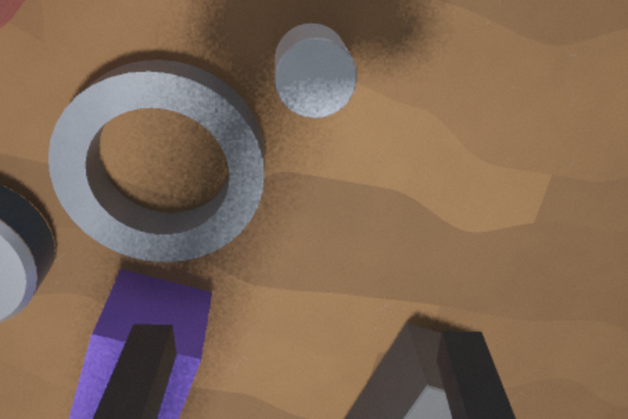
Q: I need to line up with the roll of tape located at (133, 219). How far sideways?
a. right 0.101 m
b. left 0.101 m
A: b. left 0.101 m
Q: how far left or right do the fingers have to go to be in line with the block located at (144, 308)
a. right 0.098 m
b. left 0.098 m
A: b. left 0.098 m
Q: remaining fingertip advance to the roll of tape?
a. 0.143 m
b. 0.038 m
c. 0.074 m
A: a. 0.143 m
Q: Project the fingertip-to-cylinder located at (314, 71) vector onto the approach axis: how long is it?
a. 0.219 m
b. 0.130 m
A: b. 0.130 m
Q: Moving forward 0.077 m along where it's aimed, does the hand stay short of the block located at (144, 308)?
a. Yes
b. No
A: a. Yes
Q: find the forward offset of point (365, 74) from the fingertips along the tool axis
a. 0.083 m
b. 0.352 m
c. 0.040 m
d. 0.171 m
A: d. 0.171 m
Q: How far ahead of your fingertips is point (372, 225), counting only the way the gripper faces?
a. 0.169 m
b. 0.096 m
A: a. 0.169 m
